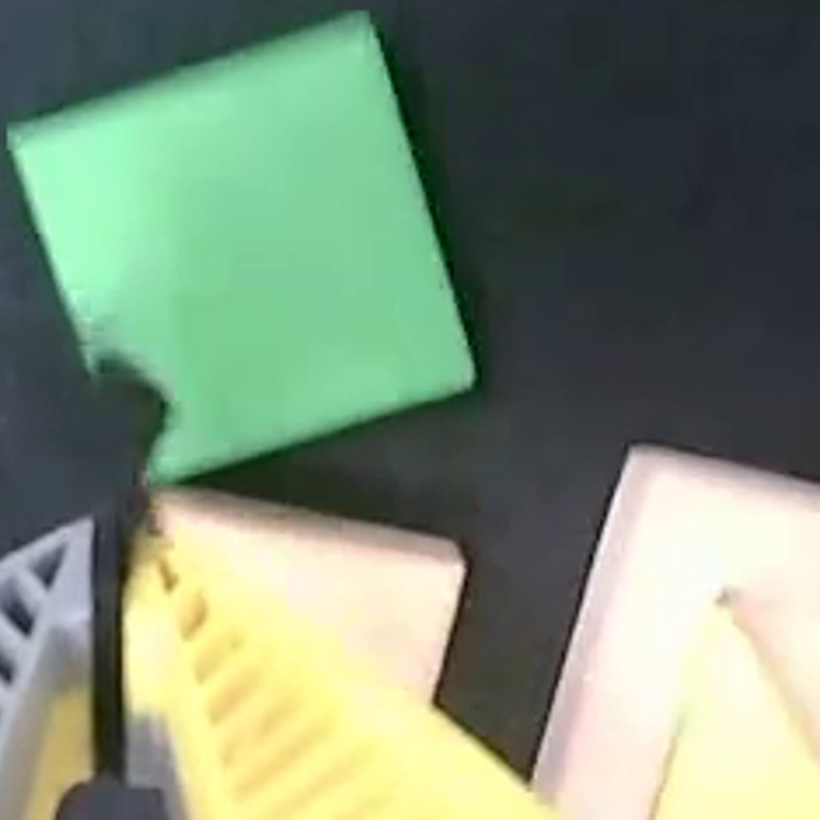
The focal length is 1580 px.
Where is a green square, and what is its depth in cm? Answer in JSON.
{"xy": [235, 221], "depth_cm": 14.3}
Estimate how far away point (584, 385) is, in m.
0.150
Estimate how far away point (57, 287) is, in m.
0.151
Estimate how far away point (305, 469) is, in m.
0.153
